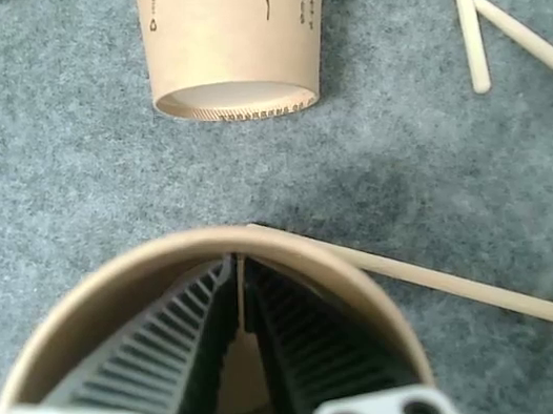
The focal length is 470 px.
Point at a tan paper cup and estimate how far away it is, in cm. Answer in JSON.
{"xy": [228, 3], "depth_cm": 12.5}
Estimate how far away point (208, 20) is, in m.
0.126
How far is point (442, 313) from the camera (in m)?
0.158
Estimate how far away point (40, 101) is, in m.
0.189
